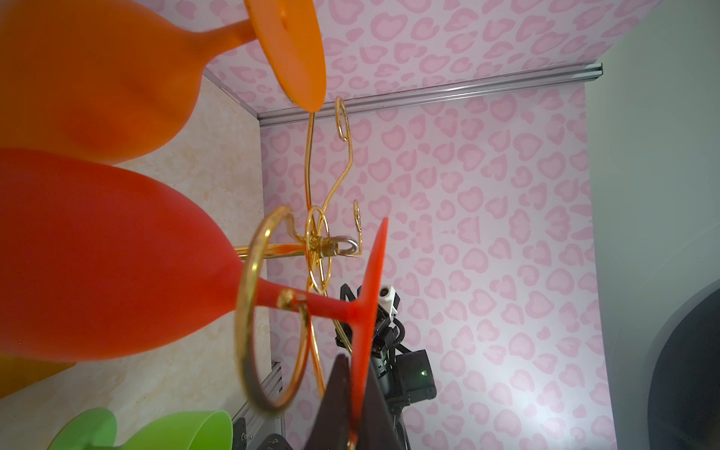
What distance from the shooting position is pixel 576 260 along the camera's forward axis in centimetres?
70.3

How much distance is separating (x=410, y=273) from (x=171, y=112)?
0.71 m

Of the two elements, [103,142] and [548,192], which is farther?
[548,192]

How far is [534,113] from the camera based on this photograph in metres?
0.71

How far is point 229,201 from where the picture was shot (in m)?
0.60

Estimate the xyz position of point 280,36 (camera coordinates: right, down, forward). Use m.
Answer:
(-0.029, -0.073, 0.105)

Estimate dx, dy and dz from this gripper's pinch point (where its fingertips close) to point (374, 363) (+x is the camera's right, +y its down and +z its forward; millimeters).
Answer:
(42, 172, 339)

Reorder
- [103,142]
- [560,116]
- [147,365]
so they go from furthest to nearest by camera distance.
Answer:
1. [560,116]
2. [147,365]
3. [103,142]

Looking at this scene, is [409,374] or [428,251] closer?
[409,374]

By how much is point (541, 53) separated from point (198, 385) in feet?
3.36

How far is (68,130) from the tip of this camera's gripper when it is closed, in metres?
0.17

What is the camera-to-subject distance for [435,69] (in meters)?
0.65

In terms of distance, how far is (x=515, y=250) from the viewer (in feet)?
2.38

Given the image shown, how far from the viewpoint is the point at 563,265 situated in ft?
2.32

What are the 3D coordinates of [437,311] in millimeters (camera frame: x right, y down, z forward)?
(259, 241, 752)

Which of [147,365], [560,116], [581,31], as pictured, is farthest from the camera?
[560,116]

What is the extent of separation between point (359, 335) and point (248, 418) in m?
0.70

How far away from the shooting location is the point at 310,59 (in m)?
0.13

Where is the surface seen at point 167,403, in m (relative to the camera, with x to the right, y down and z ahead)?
(-0.295, 0.268, 0.405)

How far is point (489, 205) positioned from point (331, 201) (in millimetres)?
469

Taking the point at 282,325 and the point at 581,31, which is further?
the point at 282,325

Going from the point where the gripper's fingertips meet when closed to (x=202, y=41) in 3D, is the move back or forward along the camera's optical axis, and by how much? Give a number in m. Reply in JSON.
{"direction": "forward", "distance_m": 0.030}

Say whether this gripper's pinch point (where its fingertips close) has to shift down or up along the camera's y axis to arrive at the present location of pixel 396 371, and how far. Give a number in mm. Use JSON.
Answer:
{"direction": "down", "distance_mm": 195}

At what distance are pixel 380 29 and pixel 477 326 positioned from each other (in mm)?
753

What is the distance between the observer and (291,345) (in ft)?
2.64

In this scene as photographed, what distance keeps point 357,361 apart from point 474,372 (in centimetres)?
82.7

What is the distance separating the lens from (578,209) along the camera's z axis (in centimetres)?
70.1
